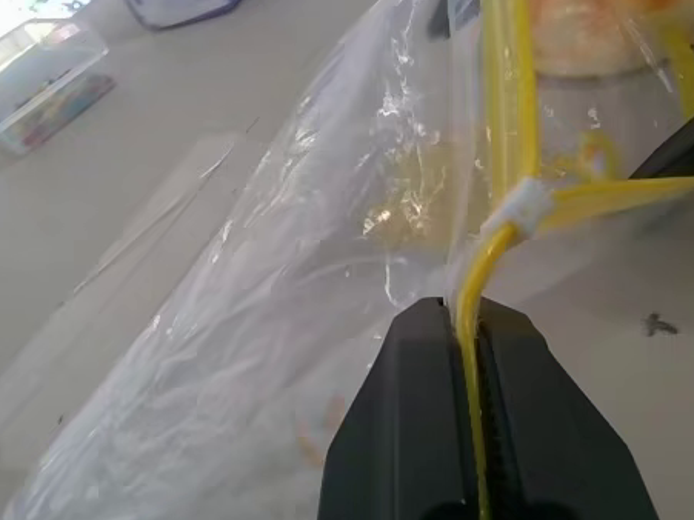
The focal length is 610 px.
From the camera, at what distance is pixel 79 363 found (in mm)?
236

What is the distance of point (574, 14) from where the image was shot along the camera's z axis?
0.742ft

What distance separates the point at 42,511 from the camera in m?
0.186

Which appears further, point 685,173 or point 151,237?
point 151,237

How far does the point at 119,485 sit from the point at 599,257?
15.4 cm

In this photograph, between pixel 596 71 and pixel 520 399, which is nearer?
pixel 520 399

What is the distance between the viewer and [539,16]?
9.28 inches

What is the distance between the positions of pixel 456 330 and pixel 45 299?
0.250 m

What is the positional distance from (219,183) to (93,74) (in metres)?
0.210

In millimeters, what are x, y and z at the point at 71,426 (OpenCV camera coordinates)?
(-92, 56, 210)

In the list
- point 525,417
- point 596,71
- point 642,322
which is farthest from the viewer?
point 596,71

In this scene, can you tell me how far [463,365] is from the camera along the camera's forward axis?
0.075m

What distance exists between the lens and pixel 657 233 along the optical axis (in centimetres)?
16.8

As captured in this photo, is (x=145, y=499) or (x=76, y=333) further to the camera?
(x=76, y=333)

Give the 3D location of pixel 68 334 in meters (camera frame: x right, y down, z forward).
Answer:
(-0.112, 0.030, 0.253)

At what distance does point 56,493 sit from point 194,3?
378 millimetres

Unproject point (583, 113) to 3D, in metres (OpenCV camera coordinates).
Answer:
(0.088, -0.055, 0.221)

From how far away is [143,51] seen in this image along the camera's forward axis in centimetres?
47.7

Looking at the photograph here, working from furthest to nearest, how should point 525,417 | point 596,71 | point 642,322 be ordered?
point 596,71, point 642,322, point 525,417

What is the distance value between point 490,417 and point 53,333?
23.5 cm

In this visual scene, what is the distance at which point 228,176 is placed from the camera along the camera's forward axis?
29.1 centimetres

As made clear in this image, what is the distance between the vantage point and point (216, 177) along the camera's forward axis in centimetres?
29.5
